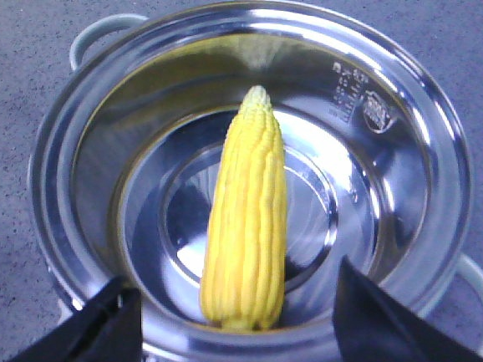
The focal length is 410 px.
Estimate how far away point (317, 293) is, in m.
0.276
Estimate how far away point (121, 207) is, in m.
0.285
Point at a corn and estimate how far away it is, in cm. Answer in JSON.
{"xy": [241, 283], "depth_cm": 21.8}
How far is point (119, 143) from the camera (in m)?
0.280
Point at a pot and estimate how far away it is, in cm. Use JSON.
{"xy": [124, 160], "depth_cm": 28.9}
